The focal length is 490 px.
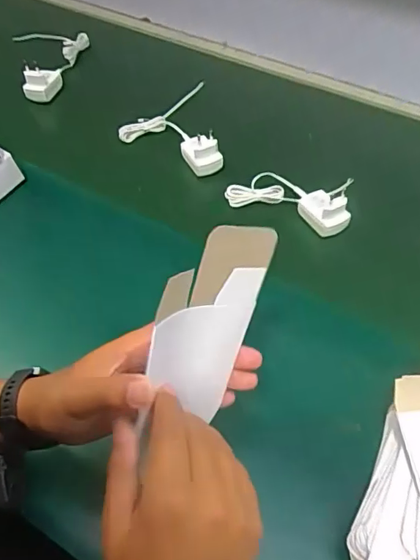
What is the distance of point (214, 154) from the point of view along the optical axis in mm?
672

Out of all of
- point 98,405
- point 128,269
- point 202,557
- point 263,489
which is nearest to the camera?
point 202,557

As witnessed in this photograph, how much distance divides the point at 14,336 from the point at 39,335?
0.030 metres

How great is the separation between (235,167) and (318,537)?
64.9 centimetres

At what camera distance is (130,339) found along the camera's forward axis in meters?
0.346

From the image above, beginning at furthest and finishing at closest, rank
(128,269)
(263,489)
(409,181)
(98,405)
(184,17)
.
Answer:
(184,17) → (409,181) → (128,269) → (263,489) → (98,405)

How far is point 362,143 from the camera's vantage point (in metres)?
0.844

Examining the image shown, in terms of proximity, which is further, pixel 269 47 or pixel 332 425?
pixel 269 47

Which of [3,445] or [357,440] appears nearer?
[3,445]

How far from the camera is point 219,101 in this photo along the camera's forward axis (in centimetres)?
83.5

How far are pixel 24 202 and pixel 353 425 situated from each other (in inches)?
19.42

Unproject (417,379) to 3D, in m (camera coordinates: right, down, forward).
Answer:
(0.170, 0.082, 0.406)

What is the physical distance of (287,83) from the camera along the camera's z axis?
0.829 m

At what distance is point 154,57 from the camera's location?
931 millimetres

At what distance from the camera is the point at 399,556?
0.348 meters

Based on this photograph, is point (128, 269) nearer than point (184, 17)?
Yes

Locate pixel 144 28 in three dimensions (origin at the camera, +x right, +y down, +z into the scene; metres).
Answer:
(-0.132, -0.505, 0.991)

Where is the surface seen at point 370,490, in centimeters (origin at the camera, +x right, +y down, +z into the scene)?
(12.8, 16.9, 39.4)

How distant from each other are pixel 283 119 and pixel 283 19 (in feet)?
0.653

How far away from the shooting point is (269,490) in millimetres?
447

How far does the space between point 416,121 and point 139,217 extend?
48.2 centimetres

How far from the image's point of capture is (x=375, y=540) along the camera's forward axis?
1.175 ft

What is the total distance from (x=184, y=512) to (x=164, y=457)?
0.033 m
